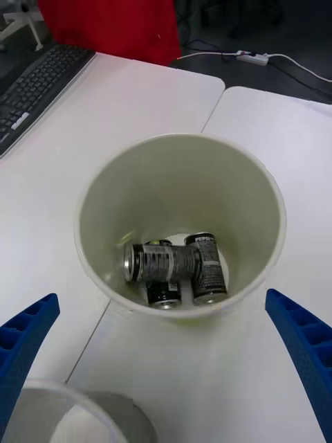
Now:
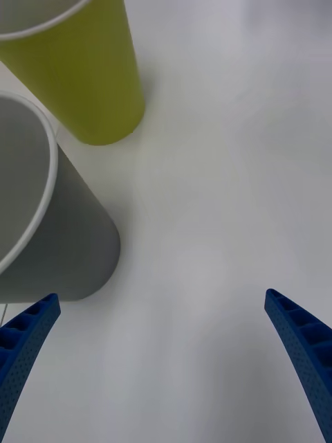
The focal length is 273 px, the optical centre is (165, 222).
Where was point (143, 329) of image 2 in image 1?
out of view
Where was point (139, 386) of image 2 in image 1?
out of view
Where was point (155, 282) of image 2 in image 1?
out of view
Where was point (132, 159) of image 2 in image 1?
[199, 359]
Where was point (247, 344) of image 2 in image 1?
out of view
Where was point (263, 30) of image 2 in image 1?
out of view
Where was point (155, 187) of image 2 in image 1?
[216, 415]
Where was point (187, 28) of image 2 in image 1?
[296, 208]
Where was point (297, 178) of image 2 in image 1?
out of view
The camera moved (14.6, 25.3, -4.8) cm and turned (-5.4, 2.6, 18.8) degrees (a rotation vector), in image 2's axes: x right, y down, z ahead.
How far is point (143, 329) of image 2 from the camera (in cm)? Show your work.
Same point in image 1: out of view, so can't triangulate
Estimated depth ≈ 37.7 cm
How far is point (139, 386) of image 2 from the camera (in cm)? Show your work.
Same point in image 1: out of view, so can't triangulate
Estimated depth ≈ 35.4 cm
